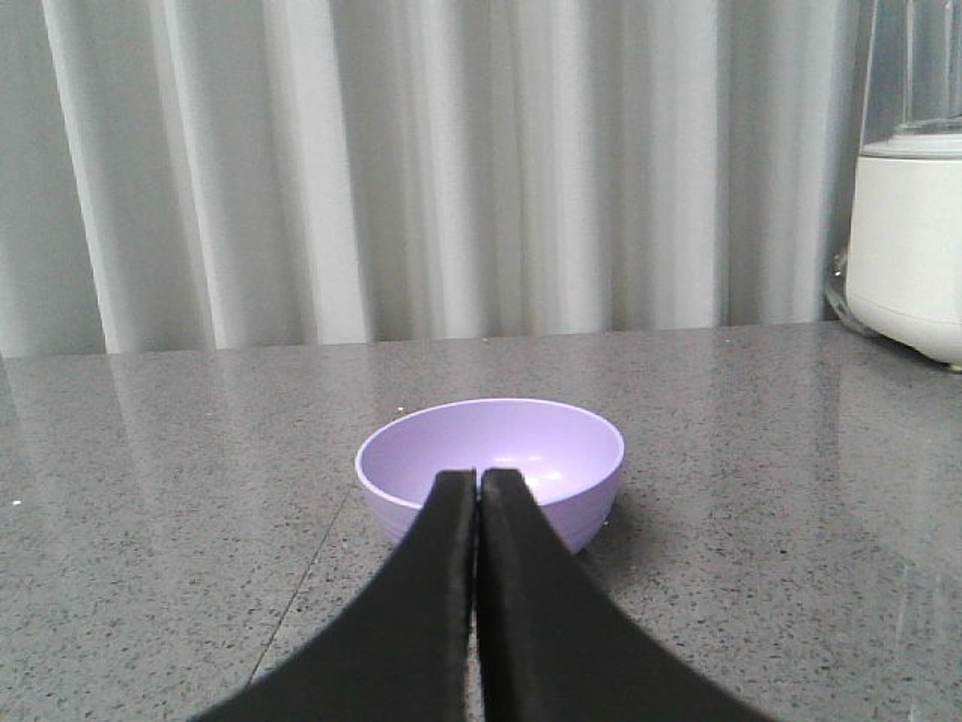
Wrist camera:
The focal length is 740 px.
Is the lavender bowl positioned to the left or right of the gripper in this frame? Answer in a sentence.
Answer:
From the hand's current position, the lavender bowl is to the right.
How much does the wrist need to advance for the fingertips to be even with the lavender bowl? Answer in a sentence.
Answer:
The forward offset of the lavender bowl from the gripper's fingertips along the approach axis is 26.2cm.
